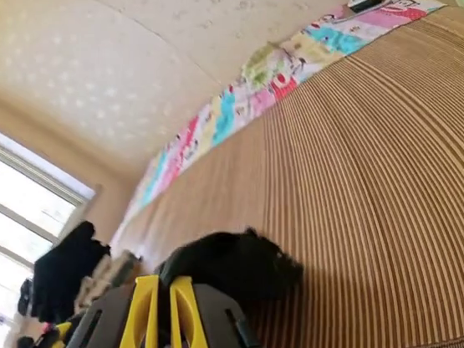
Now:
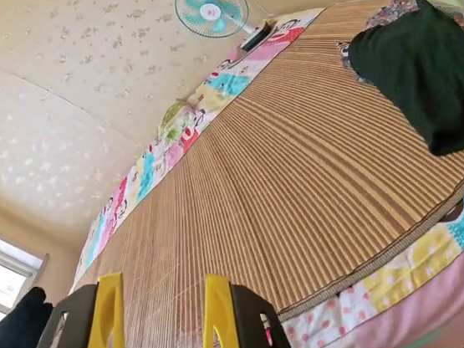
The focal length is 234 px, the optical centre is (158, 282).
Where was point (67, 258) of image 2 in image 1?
[120, 191]
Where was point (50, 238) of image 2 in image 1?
[105, 169]
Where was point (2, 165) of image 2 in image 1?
[61, 88]
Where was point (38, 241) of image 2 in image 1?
[92, 170]
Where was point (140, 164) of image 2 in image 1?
[217, 104]
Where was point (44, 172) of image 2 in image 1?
[107, 99]
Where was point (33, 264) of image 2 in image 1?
[85, 194]
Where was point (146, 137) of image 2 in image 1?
[228, 75]
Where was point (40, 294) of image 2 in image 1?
[88, 229]
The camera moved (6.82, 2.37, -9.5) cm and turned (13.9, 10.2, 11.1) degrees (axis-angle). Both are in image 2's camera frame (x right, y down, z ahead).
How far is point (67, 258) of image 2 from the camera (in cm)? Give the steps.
Same point in image 1: (120, 191)
Lens distortion: too large to triangulate
Estimated depth ≈ 242.2 cm
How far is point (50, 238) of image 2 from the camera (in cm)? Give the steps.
Same point in image 1: (105, 169)
Lens distortion: too large to triangulate
Estimated depth ≈ 240.5 cm
